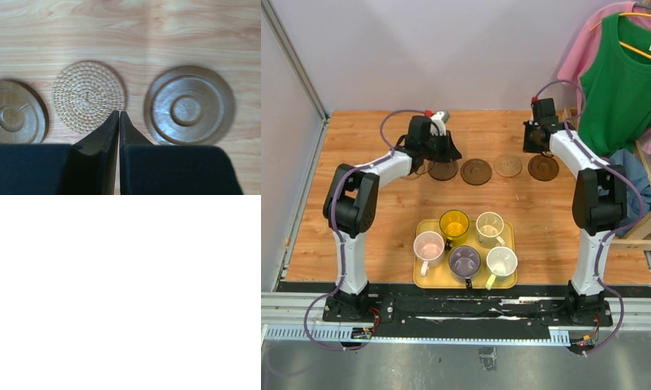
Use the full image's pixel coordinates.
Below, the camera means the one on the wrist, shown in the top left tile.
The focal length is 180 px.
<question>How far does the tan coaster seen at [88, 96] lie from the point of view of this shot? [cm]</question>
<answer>22.6 centimeters</answer>
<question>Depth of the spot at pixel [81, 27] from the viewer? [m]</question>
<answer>0.211 meters</answer>
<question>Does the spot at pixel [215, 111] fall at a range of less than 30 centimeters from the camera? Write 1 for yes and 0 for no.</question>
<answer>1</answer>
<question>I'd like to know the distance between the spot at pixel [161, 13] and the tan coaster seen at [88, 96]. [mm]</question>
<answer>134 millimeters</answer>
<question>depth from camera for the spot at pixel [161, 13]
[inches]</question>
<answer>7.8 inches</answer>
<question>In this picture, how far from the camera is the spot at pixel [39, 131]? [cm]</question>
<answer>24.0 centimeters</answer>
